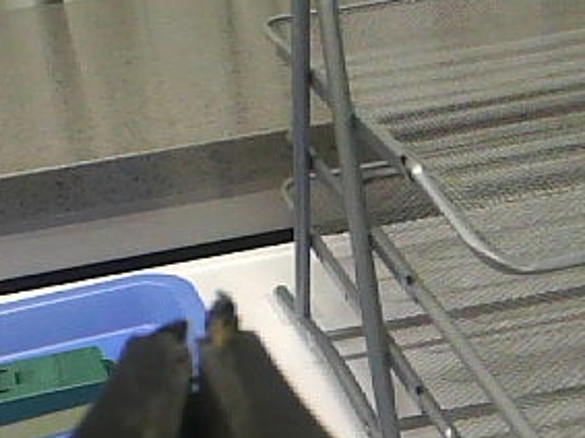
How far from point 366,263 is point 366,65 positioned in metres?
0.20

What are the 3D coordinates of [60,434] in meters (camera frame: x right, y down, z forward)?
(-0.131, 0.122, 0.570)

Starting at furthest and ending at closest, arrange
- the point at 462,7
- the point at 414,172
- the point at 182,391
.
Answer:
the point at 462,7
the point at 414,172
the point at 182,391

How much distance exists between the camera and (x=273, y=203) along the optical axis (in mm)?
773

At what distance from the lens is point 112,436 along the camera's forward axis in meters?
0.09

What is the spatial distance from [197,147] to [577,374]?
11.87 inches

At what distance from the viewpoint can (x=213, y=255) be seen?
78.4cm

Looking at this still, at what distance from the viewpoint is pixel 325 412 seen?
0.59m

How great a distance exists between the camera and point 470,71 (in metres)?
0.63

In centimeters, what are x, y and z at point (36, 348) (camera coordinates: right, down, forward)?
(-16.8, 8.5, 65.6)

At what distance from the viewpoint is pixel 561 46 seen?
2.185 feet

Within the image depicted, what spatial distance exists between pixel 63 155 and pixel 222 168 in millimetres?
118

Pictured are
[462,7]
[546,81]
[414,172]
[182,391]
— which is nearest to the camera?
[182,391]

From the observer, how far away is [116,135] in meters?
0.77

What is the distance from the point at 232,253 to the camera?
78.8 centimetres

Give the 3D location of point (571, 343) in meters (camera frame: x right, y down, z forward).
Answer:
(0.161, 0.072, 0.617)

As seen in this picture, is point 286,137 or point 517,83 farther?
point 286,137

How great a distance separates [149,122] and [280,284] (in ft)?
0.56

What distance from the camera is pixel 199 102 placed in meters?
0.82

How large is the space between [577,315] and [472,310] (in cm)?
6.2

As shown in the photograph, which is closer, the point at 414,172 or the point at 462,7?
the point at 414,172

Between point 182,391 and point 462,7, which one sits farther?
point 462,7

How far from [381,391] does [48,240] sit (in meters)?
0.32
